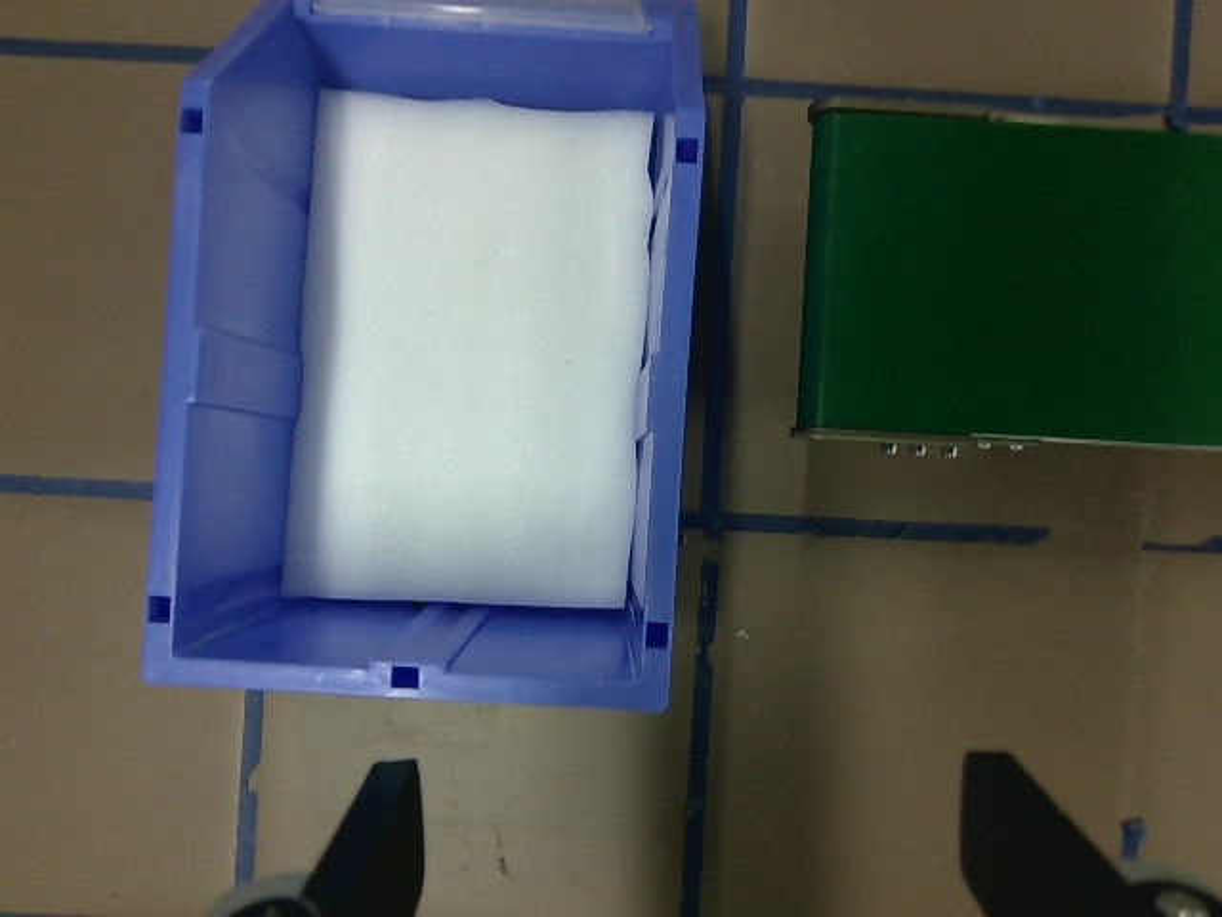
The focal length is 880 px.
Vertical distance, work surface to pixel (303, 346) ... 0.034 m
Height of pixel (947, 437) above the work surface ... 0.071 m
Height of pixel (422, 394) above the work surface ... 0.032 m
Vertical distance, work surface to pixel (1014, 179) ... 0.069 m
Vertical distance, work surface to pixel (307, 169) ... 0.038 m
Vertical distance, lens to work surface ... 0.479 m
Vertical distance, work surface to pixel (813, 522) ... 0.000 m
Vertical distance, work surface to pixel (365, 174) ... 0.032 m
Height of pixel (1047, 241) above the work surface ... 0.070 m
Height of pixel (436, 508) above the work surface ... 0.034 m
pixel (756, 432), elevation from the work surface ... 0.000 m
